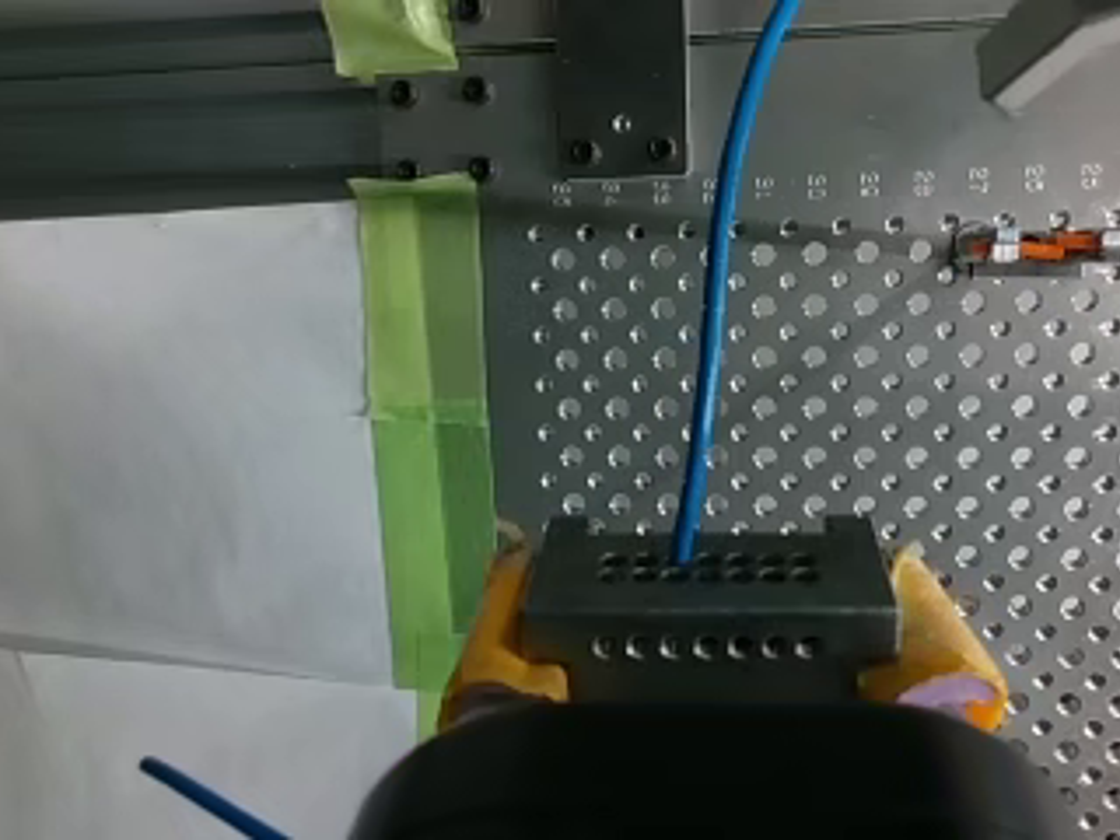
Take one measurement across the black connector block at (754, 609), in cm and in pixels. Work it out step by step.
Physical size ≈ 4.2 cm
Edges: (523, 609), (894, 609)
Size in pixels = 894 − 523 = 371 px
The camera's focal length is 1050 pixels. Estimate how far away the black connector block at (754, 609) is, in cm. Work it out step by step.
Depth = focal length × physical size / size in pixels = 1050 × 4.2 / 371 = 11.9 cm
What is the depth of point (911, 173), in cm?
39.8
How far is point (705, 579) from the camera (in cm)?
12.5
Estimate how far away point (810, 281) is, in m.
0.41
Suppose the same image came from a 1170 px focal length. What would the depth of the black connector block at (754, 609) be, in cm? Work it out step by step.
Depth = focal length × physical size / size in pixels = 1170 × 4.2 / 371 = 13.2 cm
